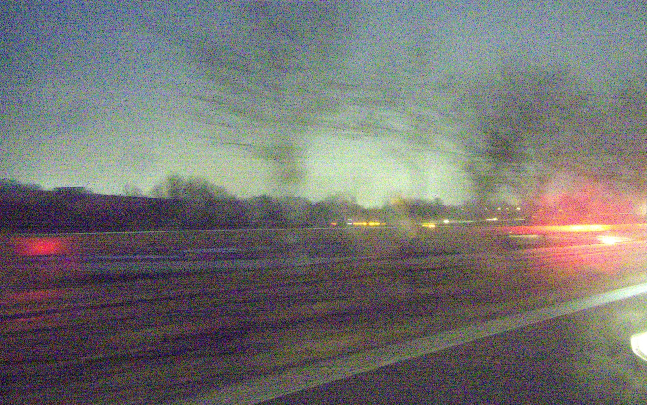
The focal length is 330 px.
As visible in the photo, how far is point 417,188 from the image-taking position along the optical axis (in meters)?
11.2

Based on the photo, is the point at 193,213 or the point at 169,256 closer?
the point at 169,256

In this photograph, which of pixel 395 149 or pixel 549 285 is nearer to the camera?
pixel 549 285

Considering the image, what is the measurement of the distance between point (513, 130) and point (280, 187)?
31.7 feet

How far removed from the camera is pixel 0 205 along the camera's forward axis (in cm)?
6633

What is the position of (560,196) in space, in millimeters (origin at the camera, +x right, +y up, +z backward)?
(12188, 418, -17223)

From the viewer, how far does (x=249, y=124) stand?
25.0 ft

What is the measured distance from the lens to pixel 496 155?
43.3 ft

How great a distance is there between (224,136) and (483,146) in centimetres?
1063

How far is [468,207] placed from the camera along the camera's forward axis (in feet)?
44.3

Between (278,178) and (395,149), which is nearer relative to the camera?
(278,178)

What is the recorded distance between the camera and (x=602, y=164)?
16240 millimetres

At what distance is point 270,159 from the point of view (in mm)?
8629

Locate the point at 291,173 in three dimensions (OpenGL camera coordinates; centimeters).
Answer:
(-86, 76, -842)

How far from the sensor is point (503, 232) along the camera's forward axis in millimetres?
6125

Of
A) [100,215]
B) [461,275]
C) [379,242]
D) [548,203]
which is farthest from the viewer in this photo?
[100,215]

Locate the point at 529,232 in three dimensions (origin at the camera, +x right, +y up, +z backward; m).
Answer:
(4.02, -0.52, -6.54)

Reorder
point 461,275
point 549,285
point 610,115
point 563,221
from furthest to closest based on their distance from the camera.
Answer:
point 610,115
point 563,221
point 549,285
point 461,275

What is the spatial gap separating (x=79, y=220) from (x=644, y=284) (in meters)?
65.2

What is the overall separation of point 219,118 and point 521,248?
6546 millimetres

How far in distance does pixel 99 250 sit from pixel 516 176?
18819 mm

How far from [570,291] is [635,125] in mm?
22162

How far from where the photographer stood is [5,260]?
2732 millimetres
